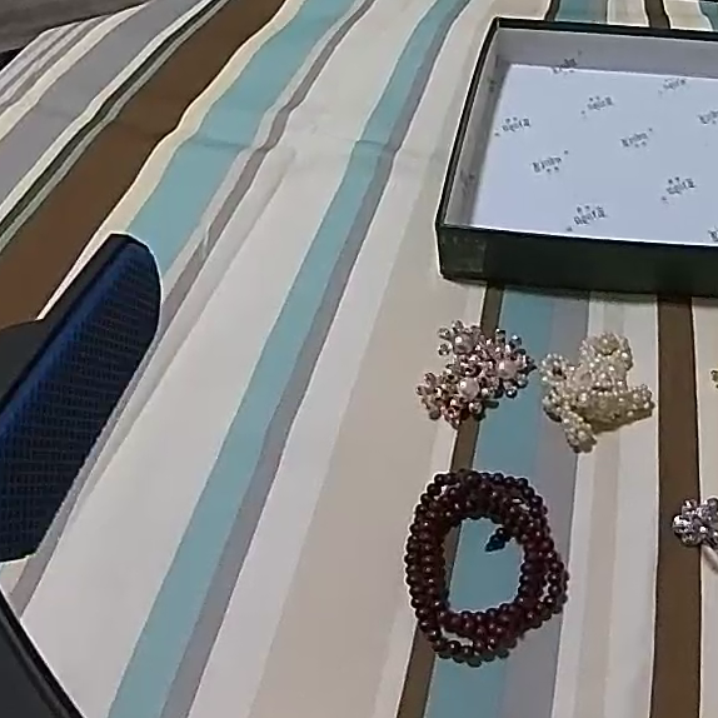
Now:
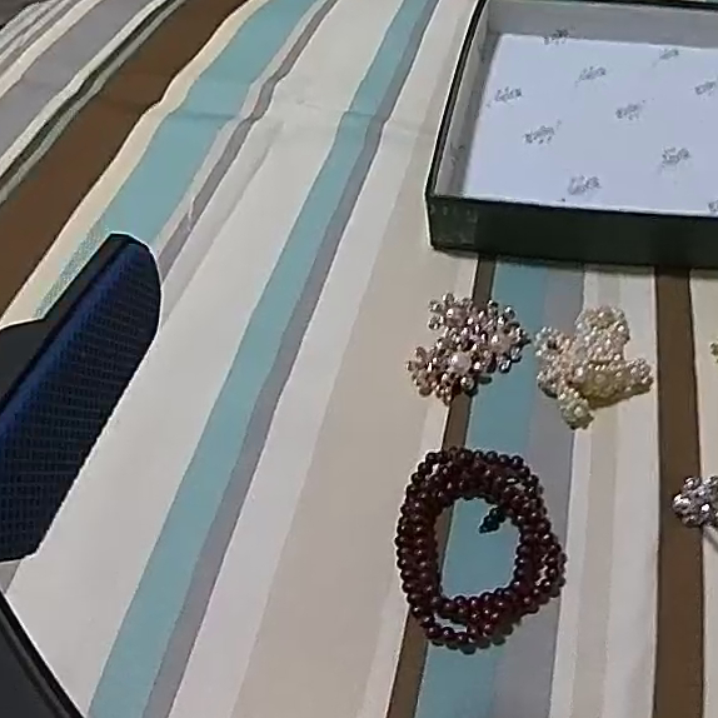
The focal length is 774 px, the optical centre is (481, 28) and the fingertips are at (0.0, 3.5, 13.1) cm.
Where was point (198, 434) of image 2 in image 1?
[213, 456]
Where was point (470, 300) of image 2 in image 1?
[478, 328]
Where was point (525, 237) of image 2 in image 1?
[533, 265]
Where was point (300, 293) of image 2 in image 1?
[313, 319]
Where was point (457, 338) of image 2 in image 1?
[465, 364]
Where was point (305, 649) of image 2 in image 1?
[317, 662]
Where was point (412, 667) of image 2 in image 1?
[419, 679]
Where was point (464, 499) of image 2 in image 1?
[471, 519]
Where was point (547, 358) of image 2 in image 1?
[552, 383]
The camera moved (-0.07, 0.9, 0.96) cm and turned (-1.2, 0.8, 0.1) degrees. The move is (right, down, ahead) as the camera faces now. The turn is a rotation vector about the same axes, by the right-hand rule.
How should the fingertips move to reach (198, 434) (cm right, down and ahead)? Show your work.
Same point in image 1: (213, 456)
Lens distortion: too large to triangulate
Depth by eye ≈ 25.7 cm
Right of the camera ≈ -11.1 cm
Down from the camera ≈ 15.9 cm
Offset = (right, down, depth) - fingertips = (-11.1, 15.9, 25.7) - (0.0, 3.5, 13.1) = (-11.1, 12.4, 12.6) cm
If I closed now, would that point be between the fingertips? no
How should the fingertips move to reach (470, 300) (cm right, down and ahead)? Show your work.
Same point in image 1: (478, 328)
Lens distortion: too large to triangulate
Depth by eye ≈ 30.8 cm
Right of the camera ≈ -0.4 cm
Down from the camera ≈ 11.4 cm
Offset = (right, down, depth) - fingertips = (-0.4, 11.4, 30.8) - (0.0, 3.5, 13.1) = (-0.4, 7.9, 17.7) cm
If I closed now, would that point be between the fingertips? no
